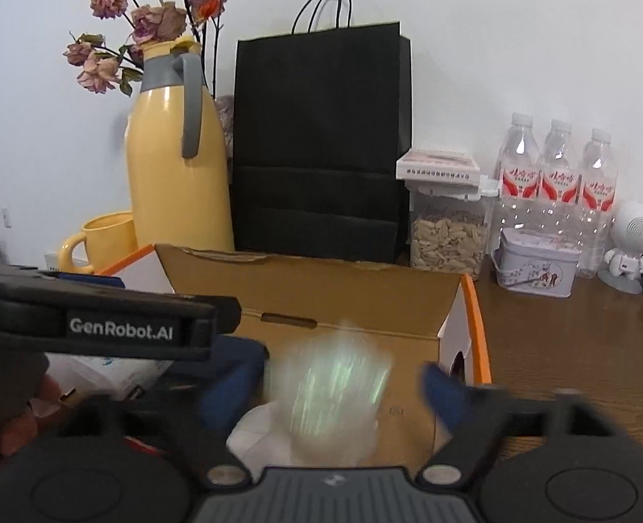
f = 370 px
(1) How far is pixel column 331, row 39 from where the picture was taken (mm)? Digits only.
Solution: 423
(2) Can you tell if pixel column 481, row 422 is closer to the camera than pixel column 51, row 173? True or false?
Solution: True
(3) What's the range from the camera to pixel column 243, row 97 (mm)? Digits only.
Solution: 499
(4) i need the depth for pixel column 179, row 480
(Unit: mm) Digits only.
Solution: 51
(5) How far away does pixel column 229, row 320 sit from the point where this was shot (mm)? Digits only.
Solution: 174
